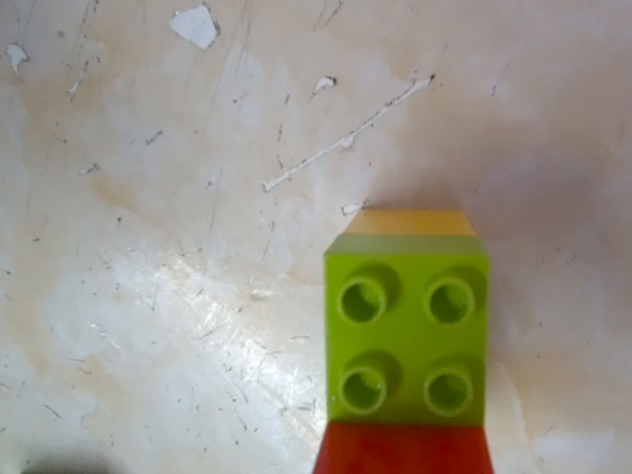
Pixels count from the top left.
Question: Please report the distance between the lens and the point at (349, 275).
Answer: Approx. 3.8 in.

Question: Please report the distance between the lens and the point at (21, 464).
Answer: Approx. 7.6 in.

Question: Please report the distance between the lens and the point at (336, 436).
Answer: Approx. 3.8 in.

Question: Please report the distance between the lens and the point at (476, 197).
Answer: Approx. 5.8 in.

